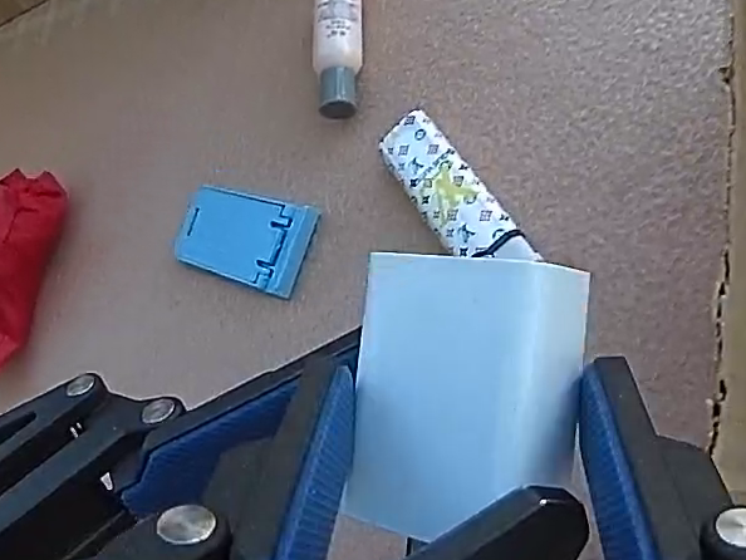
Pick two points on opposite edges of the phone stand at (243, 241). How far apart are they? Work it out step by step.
Actual size ≈ 3.8 cm
Opposite edges: (229, 282), (260, 195)
Apparent size = √((260 - 229)² + (282 - 195)²) = 92 px
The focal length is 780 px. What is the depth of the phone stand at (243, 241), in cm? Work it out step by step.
Depth = focal length × actual size / apparent size = 780 × 3.8 / 92 = 32.2 cm
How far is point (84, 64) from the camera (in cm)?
46.3
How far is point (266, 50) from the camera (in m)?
0.362
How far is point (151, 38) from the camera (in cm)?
42.9
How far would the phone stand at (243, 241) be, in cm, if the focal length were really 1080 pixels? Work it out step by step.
Depth = focal length × actual size / apparent size = 1080 × 3.8 / 92 = 44.6 cm
